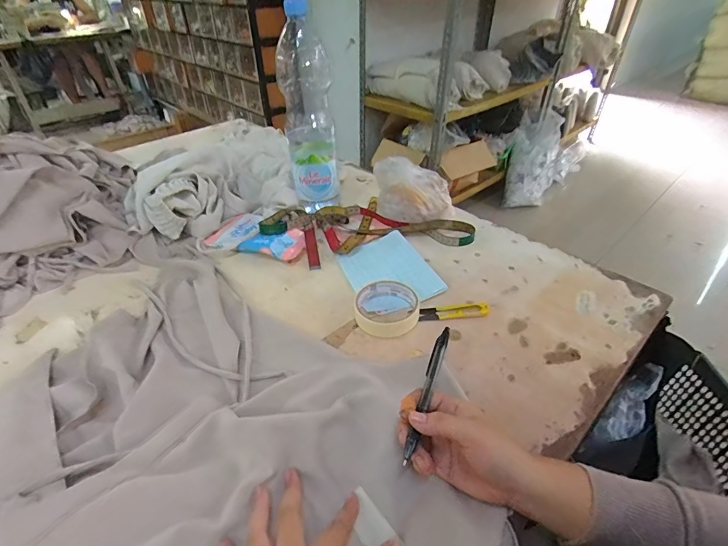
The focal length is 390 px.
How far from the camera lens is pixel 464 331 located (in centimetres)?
49.8

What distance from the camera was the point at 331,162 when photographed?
26.63 inches

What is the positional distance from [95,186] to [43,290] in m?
0.202

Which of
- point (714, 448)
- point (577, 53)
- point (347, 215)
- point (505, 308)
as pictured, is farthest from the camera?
point (577, 53)

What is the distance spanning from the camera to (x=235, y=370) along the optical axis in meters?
0.451

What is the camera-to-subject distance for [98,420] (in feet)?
1.337

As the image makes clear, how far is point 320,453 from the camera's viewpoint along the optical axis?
1.170ft

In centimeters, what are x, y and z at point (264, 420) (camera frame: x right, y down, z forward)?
(-9.0, 13.3, 35.2)

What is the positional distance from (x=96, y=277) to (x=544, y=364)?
0.647m

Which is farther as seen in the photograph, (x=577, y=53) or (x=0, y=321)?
(x=577, y=53)

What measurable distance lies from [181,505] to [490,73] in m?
1.999

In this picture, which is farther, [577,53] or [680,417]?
[577,53]

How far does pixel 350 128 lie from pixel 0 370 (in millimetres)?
2012

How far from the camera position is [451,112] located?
5.574 ft

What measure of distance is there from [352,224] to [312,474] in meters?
0.452

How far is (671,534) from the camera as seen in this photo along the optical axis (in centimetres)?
29.4

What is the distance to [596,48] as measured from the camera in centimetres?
217.8

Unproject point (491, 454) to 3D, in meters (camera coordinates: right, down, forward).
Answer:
(0.102, 0.145, 0.313)

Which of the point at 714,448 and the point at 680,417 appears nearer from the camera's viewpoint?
the point at 714,448

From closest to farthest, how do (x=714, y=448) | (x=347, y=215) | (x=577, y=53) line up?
(x=347, y=215) → (x=714, y=448) → (x=577, y=53)

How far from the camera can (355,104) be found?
2085 mm

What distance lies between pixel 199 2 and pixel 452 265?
7.957ft

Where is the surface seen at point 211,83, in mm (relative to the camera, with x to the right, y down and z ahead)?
(-986, -1229, 2532)
